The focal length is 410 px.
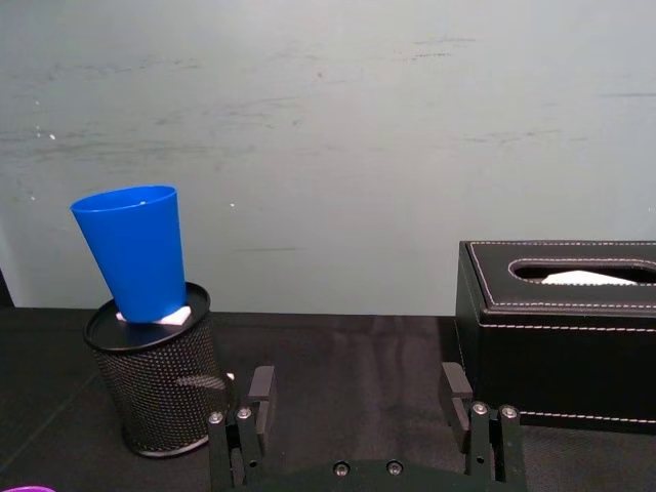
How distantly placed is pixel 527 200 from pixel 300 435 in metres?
0.556

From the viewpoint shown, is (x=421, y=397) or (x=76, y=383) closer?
(x=421, y=397)

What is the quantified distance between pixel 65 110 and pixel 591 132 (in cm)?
87.8

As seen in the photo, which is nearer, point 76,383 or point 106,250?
point 106,250

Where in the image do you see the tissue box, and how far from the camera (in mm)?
(559, 333), 261 mm

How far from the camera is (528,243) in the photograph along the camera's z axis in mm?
364

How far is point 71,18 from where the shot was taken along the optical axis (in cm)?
64.5

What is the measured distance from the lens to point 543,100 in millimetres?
607

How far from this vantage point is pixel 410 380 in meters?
0.336

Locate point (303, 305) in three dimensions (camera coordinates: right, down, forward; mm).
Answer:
(-46, 118, 802)

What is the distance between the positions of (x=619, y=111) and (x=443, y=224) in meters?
0.307

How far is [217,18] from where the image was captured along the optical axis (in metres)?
0.618

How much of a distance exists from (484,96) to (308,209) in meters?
0.337

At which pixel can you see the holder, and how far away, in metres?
(163, 385), 0.256 metres

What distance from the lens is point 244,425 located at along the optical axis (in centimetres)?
13.4

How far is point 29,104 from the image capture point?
71.1 centimetres

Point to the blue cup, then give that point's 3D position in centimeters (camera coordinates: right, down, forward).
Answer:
[135,251], at (-11.5, 0.3, 24.1)

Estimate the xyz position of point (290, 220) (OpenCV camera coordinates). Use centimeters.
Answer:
(-6.6, -4.7, 73.4)

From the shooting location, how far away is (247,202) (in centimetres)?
73.0

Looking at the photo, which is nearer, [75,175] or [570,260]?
[570,260]
